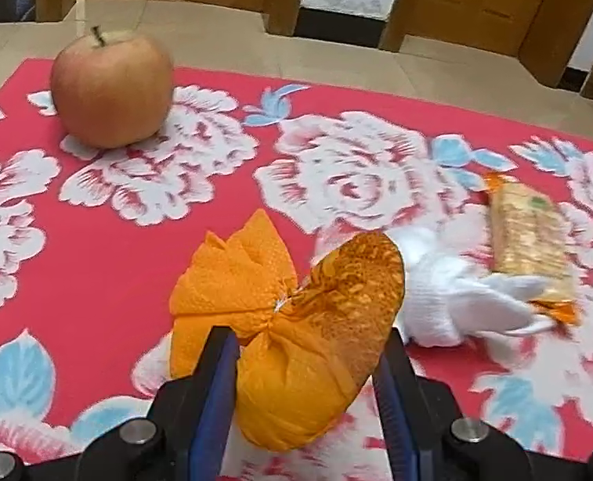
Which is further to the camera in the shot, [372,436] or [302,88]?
[302,88]

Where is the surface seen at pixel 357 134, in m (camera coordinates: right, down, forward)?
(0.041, -0.071, 0.315)

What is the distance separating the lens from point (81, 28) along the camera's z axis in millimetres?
1475

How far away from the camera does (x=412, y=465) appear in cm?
7.2

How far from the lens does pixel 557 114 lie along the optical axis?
1.824 m

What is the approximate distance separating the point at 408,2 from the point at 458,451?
191.1 centimetres

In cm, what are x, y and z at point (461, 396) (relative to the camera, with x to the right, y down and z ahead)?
(7.0, 6.8, 19.1)

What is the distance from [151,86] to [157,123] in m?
0.027

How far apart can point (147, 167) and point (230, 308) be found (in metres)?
0.152

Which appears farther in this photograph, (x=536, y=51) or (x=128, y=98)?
(x=536, y=51)

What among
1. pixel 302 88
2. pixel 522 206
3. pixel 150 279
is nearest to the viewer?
pixel 150 279

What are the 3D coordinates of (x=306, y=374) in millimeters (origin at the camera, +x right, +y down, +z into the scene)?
(2, 30, 104)

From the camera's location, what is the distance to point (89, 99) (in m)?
0.218

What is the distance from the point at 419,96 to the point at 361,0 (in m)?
0.445

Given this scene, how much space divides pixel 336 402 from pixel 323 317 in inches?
0.78

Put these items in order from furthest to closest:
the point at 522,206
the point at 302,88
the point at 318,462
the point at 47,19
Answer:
the point at 47,19, the point at 302,88, the point at 522,206, the point at 318,462

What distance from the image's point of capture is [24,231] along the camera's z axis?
0.204 meters

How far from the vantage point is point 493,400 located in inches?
7.58

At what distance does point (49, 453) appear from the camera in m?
0.141

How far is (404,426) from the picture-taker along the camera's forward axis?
0.267ft

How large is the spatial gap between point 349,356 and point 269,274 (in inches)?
1.48

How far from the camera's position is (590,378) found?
8.23 inches

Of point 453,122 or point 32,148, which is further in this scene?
point 453,122
